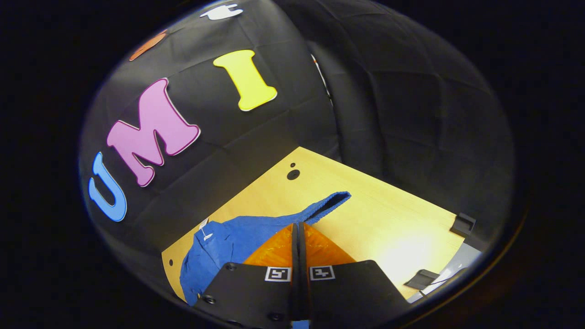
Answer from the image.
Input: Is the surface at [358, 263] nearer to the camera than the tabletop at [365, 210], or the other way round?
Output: The surface at [358, 263]
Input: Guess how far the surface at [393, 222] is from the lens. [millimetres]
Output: ~263mm
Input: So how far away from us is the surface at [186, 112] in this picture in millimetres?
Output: ~341mm
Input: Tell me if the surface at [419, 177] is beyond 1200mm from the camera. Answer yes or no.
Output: No
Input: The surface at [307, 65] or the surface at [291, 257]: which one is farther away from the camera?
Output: The surface at [307, 65]
